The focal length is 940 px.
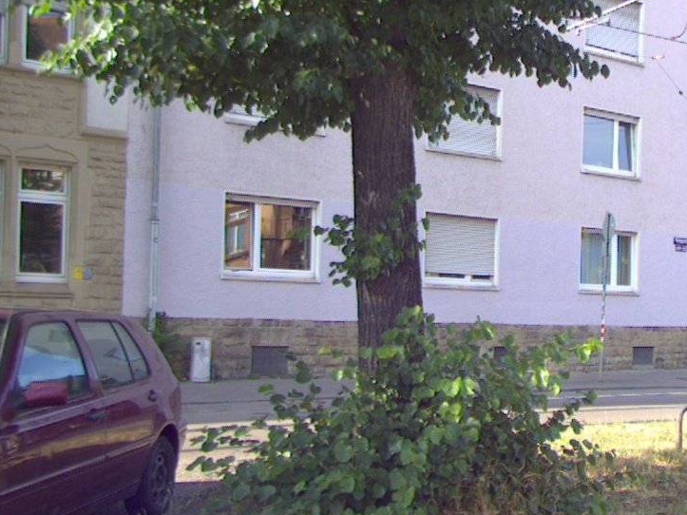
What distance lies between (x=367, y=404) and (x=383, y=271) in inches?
29.8

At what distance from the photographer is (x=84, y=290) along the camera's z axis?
1718 centimetres

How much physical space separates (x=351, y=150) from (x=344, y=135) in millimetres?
131

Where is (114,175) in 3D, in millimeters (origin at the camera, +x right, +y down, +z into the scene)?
(-3996, -1390, 17460)

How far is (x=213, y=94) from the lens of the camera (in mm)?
6681

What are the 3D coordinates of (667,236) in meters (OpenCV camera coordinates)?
(8.68, -0.56, 24.18)

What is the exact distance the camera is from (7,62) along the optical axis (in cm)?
1664

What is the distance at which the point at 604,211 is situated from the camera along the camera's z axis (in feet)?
68.5

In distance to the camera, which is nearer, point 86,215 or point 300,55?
point 300,55

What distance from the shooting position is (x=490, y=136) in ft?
70.8

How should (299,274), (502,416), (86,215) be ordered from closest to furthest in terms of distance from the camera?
(502,416), (86,215), (299,274)

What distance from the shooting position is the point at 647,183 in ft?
78.0

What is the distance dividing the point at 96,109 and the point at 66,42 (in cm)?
1176

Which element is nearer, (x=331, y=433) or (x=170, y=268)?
(x=331, y=433)

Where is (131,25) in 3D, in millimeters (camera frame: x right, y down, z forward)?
(-1016, -1087, 4813)

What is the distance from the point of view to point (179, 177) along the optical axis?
1802 centimetres

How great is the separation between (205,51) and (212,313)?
13707 mm

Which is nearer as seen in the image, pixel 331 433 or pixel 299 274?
pixel 331 433

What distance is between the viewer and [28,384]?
5.00 meters

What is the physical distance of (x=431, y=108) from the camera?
7.05 meters

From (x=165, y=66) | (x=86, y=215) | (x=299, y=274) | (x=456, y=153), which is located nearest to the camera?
(x=165, y=66)

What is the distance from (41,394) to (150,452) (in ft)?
6.10

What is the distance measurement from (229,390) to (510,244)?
8245 millimetres
